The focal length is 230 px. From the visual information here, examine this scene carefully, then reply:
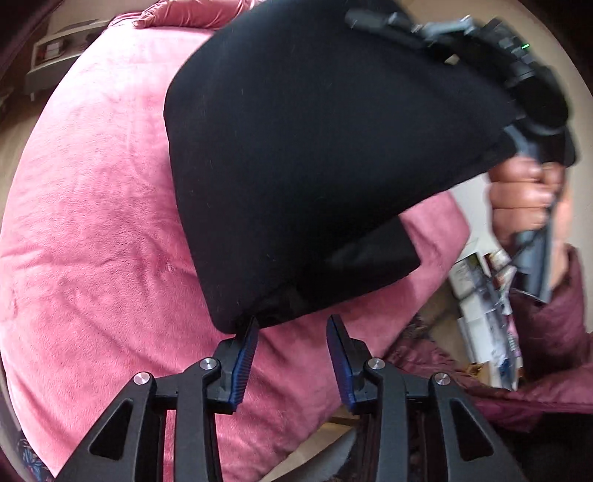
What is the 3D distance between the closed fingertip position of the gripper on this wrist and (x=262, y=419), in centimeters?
12.3

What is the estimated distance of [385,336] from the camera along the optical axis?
288 mm

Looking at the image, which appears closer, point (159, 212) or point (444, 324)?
point (159, 212)

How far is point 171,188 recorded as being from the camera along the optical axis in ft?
0.675

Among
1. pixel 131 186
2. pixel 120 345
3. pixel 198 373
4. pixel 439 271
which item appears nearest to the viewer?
pixel 198 373

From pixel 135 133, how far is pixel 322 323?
0.321 meters

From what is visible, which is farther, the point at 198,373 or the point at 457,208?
the point at 457,208

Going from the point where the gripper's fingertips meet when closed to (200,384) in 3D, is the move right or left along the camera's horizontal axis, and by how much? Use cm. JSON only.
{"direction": "left", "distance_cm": 3.0}

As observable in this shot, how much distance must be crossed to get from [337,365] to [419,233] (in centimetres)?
51.0

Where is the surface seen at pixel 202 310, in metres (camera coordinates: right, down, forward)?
(-0.076, 0.045, 0.183)

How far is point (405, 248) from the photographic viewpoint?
0.337 metres

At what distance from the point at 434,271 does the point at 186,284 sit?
20.11 inches

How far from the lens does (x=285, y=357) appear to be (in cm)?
20.2

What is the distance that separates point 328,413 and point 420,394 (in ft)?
0.634

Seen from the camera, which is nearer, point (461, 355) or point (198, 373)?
point (198, 373)

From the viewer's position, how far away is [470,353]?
1.141 m

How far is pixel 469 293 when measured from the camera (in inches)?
50.37

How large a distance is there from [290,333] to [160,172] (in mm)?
216

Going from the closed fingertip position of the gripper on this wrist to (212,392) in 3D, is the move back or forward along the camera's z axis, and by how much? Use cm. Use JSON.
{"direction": "back", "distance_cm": 6.4}

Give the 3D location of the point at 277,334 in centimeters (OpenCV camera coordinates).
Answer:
(-1.3, 7.4, 21.0)

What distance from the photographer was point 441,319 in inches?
44.60

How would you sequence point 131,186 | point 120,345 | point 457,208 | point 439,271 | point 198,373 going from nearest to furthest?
point 198,373
point 120,345
point 131,186
point 439,271
point 457,208

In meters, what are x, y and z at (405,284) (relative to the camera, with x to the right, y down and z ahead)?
(0.199, 0.047, 0.361)

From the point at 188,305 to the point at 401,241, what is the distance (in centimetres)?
32.1

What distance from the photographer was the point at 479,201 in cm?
134.0

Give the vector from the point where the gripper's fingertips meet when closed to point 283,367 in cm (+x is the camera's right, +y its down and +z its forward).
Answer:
(-0.7, 6.8, 6.5)

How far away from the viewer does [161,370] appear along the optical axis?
0.142 m
